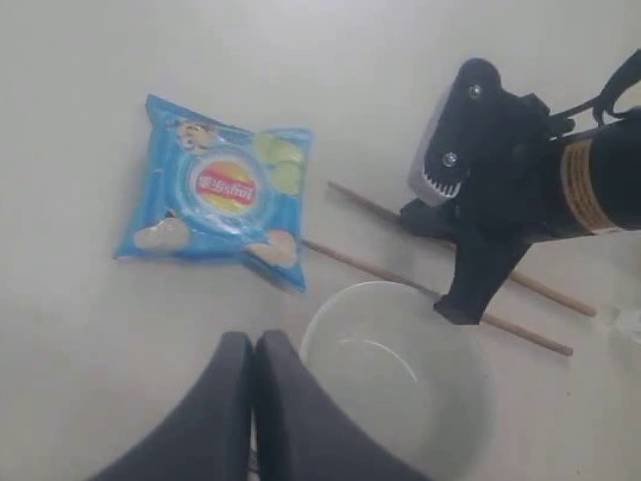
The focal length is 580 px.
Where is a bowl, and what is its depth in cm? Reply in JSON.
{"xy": [397, 375], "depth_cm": 38.9}
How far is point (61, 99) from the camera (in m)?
0.424
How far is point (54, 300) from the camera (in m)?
0.361
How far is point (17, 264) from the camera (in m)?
0.365
